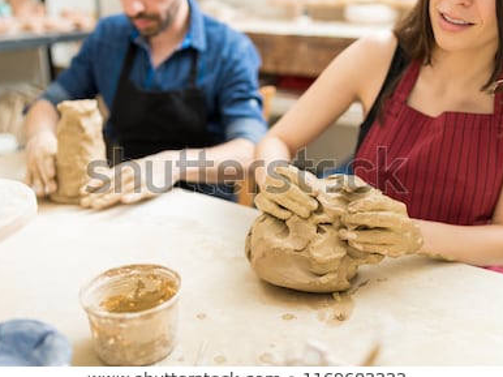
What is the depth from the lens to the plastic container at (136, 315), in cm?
88.4
